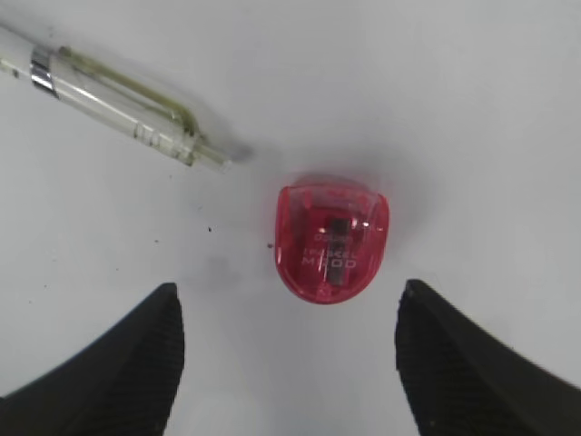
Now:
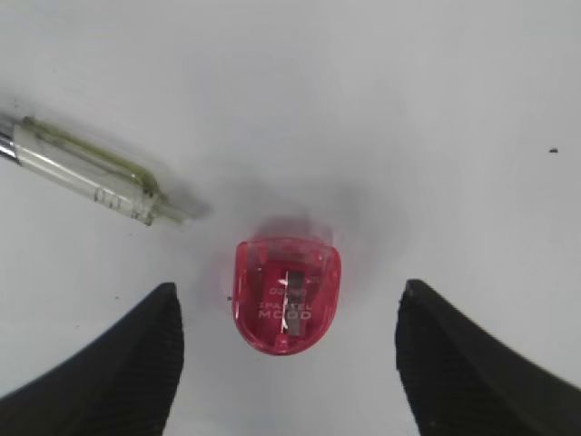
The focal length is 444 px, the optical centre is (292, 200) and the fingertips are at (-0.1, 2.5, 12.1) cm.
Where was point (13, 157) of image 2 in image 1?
[50, 89]
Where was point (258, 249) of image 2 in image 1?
[302, 195]
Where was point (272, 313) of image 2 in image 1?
[316, 260]
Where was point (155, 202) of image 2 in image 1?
[196, 141]
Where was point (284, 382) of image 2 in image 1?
[324, 332]
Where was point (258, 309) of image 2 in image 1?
[301, 255]
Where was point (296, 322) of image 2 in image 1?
[340, 270]
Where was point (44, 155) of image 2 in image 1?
[82, 88]
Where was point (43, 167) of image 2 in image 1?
[80, 100]
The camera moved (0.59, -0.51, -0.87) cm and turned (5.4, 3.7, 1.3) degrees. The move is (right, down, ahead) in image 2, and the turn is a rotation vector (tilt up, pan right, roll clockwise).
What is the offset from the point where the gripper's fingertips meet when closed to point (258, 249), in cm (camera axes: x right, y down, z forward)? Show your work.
Same point in image 1: (302, 195)
Lens distortion: small
Without the rotation = (302, 195) rotated by (-5.4, -3.7, -1.3) degrees = (274, 237)
Shift in x = 274 - 258 = 16 px
Pixels from centre = 274 - 292 = -18 px
Depth = (focal length · move right - pixels from centre · move ahead) / shift = (444 · 0.59 - (-18) · (-0.87)) / 16 = (261.96 - 15.66) / 16 = 246.3 / 16 = 15.4 cm
Right of the camera = (x - centre x) · depth / focal length = (258 - 292) · 15.4 / 444 = -1.2 cm
Down from the camera = (y - centre y) · depth / focal length = (249 - 200) · 15.4 / 444 = 1.7 cm
From the fingertips = (right, down, depth) - fingertips = (-1.2, 1.7, 15.4) - (-0.1, 2.5, 12.1) = (-1.1, -0.8, 3.3) cm
Would closing now pinch that exact spot? no
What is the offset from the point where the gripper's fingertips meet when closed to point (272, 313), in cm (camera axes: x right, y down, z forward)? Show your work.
Same point in image 1: (316, 260)
Lens distortion: small
Without the rotation = (316, 260) rotated by (-5.4, -3.7, -1.3) degrees = (289, 303)
Shift in x = 289 - 272 = 17 px
Pixels from centre = 289 - 292 = -3 px
Depth = (focal length · move right - pixels from centre · move ahead) / shift = (444 · 0.59 - (-3) · (-0.87)) / 17 = (261.96 - 2.61) / 17 = 259.35 / 17 = 15.3 cm
Right of the camera = (x - centre x) · depth / focal length = (272 - 292) · 15.3 / 444 = -0.7 cm
Down from the camera = (y - centre y) · depth / focal length = (313 - 200) · 15.3 / 444 = 3.9 cm
From the fingertips = (right, down, depth) - fingertips = (-0.7, 3.9, 15.3) - (-0.1, 2.5, 12.1) = (-0.6, 1.4, 3.2) cm
Would closing now pinch that exact spot? no
